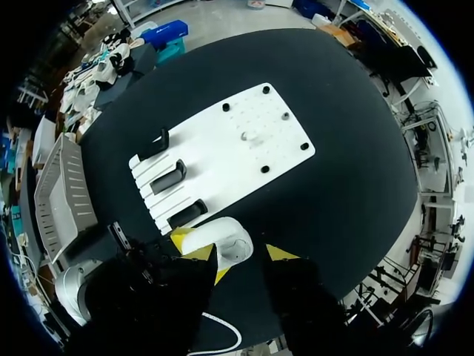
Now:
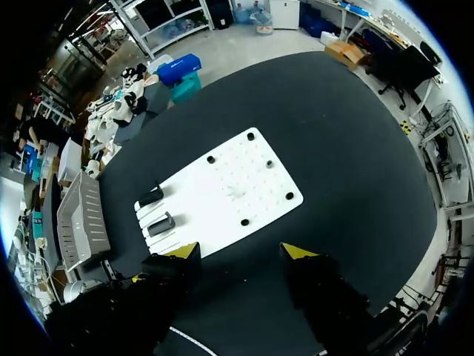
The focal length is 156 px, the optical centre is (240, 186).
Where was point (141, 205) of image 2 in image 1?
[141, 159]
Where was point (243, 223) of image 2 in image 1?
[263, 170]
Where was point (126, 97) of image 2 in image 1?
[111, 58]
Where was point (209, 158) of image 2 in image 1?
[224, 105]
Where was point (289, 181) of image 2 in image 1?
[303, 134]
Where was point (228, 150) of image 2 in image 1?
[243, 100]
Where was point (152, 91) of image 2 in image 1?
[139, 52]
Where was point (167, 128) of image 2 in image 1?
[169, 79]
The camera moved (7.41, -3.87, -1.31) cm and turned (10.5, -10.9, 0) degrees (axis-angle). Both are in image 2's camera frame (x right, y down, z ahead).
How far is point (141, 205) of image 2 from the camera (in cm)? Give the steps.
Match in image 1: (141, 159)
Lens distortion: too large to triangulate
Depth by eye ≈ 25.2 cm
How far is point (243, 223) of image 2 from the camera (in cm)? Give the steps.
Match in image 1: (263, 170)
Lens distortion: small
Corrected for the turn = (263, 170) rotated by (-10.5, 10.9, 0) degrees = (295, 199)
Parallax in x = 295 - 243 = 52 px
Pixels from centre = 295 - 240 = 55 px
Depth = (focal length × move right - pixels from centre × move ahead) / parallax = (156 × 7.41 - 55 × (-1.31)) / 52 = (1155.96 - (-72.05)) / 52 = 1228.01 / 52 = 23.6 cm
